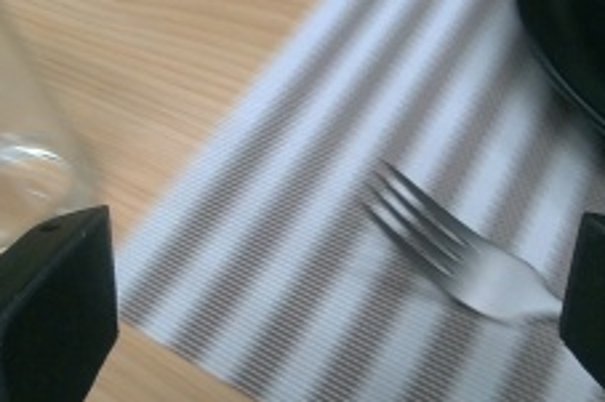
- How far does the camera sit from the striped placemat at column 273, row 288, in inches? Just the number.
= 7.5
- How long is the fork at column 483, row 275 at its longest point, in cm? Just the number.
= 6.8
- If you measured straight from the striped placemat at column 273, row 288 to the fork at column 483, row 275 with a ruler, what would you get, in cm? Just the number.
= 6.7
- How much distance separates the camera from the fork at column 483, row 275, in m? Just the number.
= 0.182
